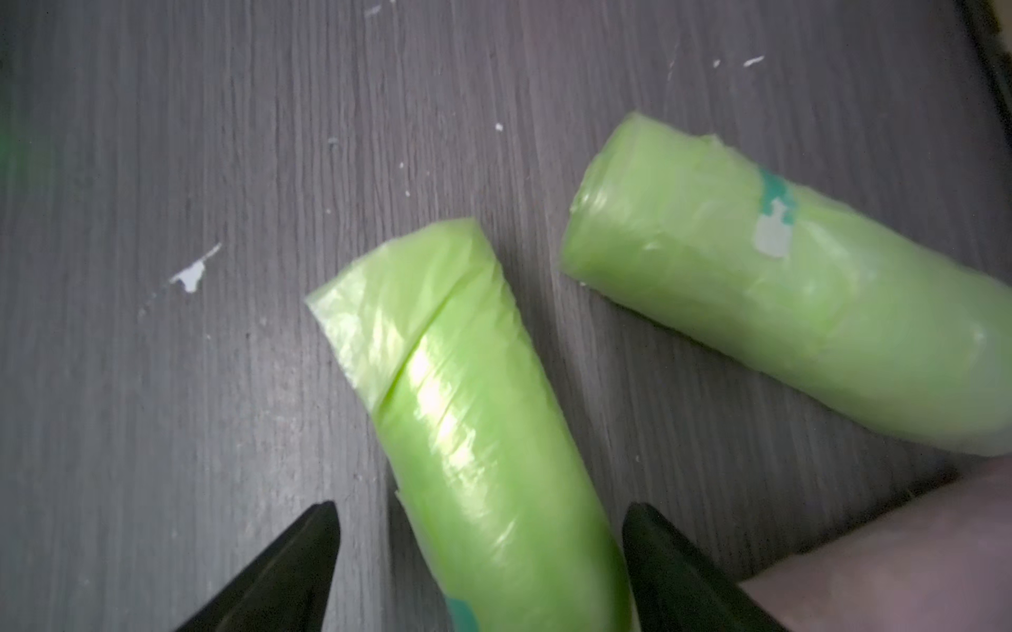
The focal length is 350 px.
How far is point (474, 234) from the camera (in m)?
0.097
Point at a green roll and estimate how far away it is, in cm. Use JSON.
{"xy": [466, 395], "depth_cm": 8.4}
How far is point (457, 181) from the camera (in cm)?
13.8
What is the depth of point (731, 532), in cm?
12.9
